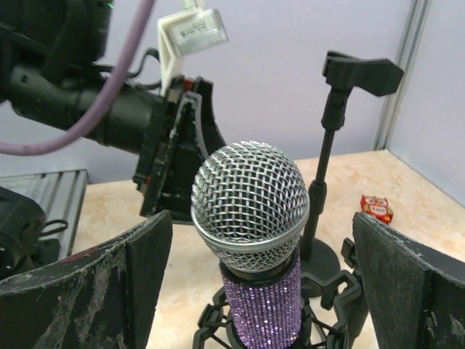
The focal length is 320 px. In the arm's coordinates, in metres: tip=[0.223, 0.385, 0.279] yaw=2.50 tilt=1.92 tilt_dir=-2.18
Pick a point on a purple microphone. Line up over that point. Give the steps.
Purple microphone: pixel (251, 199)
Where the gripper would land: (262, 220)
Gap right in the image ≈ -0.006 m
Gap up in the image ≈ -0.017 m (measured in the arm's xy plane; from this camera angle, the point appears above the landing spot)
Image right, in the arm's axes = (cos(yaw), sin(yaw)) = (cos(2.50), sin(2.50)) = (-0.801, 0.598)
Image up, in the arm's axes = (-sin(yaw), cos(yaw)) = (-0.598, -0.801)
Move = gap right * image right + gap up * image up = -0.006 * (-0.801, 0.598) + (-0.017) * (-0.598, -0.801) = (0.015, 0.010) m
Target = tip + move = (0.223, 0.385) + (0.015, 0.010) = (0.238, 0.395) m
Length of the move = sqrt(0.015^2 + 0.010^2) = 0.018 m
Already lined up (within 0.02 m)? 0.018 < 0.02, so yes
